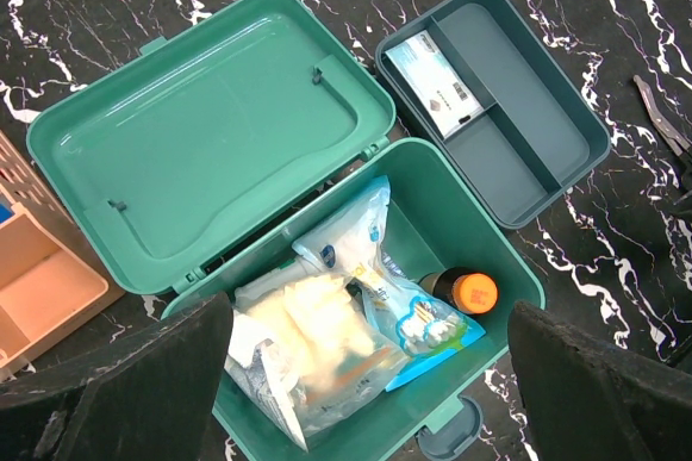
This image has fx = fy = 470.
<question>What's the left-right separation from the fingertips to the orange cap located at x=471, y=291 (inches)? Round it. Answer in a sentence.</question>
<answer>To be in line with the orange cap located at x=471, y=291, the fingertips should slide 3 inches right.</answer>
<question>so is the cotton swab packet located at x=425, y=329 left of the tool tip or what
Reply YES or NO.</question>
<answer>NO</answer>
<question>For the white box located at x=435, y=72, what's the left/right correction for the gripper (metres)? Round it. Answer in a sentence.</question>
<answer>Compared with the fingertips, the white box located at x=435, y=72 sits off to the side by 0.06 metres right.</answer>
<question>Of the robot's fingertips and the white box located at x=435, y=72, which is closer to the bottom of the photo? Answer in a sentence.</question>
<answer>The robot's fingertips are closer to the bottom edge than the white box located at x=435, y=72.</answer>
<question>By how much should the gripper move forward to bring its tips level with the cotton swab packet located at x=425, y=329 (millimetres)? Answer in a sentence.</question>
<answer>Ignoring sideways offset, the cotton swab packet located at x=425, y=329 is ahead of the fingertips along the gripper's axis by 98 millimetres.</answer>
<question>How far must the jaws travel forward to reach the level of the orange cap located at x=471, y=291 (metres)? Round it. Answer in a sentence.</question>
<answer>Projected onto the approach axis, the distance from the fingertips to the orange cap located at x=471, y=291 comes to 0.11 metres.</answer>
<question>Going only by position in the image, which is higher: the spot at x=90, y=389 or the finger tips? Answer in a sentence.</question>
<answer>The finger tips are higher in the image.</answer>
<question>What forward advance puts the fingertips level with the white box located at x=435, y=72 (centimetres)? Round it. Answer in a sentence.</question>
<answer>Along where the gripper points, the separation between its tips and the white box located at x=435, y=72 is 34 centimetres.</answer>
